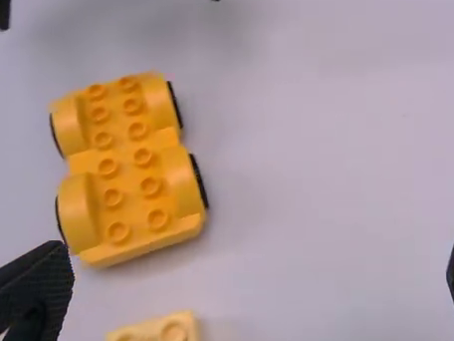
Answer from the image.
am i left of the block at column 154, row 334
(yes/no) No.
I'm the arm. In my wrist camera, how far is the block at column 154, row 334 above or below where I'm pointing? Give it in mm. Down: 55 millimetres.
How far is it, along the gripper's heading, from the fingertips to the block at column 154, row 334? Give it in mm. Roughly 19 millimetres.
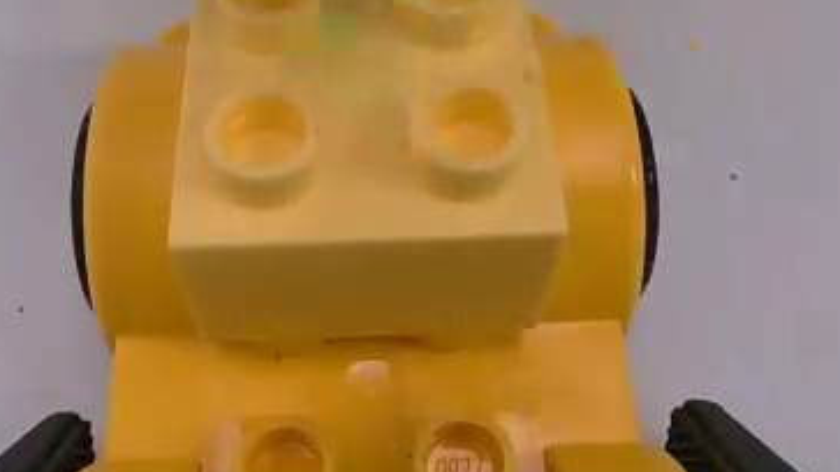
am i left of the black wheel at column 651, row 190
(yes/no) Yes.
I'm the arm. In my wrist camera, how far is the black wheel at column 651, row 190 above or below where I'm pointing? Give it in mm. Up: 25 millimetres.
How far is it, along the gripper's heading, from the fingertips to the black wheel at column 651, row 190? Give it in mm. Roughly 14 millimetres.
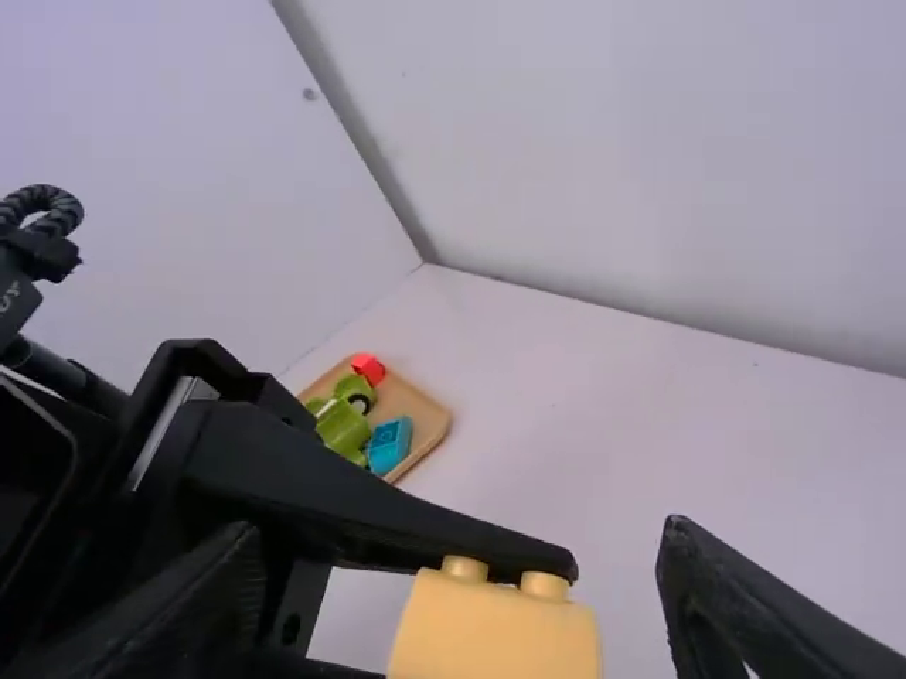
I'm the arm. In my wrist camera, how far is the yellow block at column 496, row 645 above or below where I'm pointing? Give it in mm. Down: 7 millimetres.
